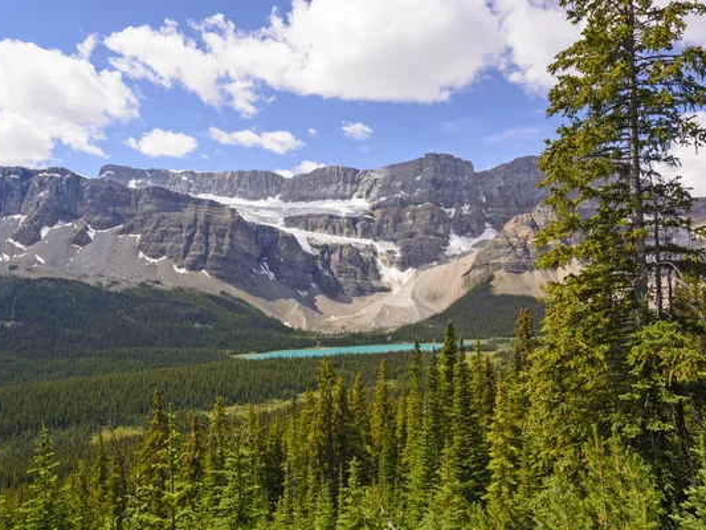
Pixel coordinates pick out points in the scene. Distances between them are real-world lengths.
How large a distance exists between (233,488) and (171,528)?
12.8 meters

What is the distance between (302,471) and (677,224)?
55230mm

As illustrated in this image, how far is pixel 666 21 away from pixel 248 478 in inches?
1176

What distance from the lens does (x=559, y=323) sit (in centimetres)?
1279

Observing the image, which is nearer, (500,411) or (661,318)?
(661,318)

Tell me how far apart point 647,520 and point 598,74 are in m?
10.5

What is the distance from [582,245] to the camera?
12308 millimetres

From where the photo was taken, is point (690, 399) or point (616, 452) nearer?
point (616, 452)

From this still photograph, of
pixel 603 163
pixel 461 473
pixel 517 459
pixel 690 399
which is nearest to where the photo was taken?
pixel 690 399

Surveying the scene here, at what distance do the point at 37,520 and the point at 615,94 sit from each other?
1421 inches

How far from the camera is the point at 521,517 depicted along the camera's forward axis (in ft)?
65.6

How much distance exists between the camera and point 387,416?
66.1m

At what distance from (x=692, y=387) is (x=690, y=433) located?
1.07m

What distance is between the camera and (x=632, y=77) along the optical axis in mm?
12607

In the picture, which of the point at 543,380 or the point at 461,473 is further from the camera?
the point at 461,473

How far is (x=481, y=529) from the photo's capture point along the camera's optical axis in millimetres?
12564

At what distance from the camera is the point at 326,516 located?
36154mm

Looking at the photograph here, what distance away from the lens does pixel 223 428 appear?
2251 inches

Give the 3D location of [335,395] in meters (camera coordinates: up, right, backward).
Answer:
(-15.02, -1.96, -55.25)

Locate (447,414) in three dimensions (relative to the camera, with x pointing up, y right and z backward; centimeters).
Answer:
(-1423, 899, -4567)

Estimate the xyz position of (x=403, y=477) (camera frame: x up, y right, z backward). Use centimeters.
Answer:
(-2504, 595, -5644)

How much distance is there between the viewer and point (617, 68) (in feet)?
39.4

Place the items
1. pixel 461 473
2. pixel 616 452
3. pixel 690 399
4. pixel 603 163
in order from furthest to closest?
pixel 461 473
pixel 603 163
pixel 690 399
pixel 616 452
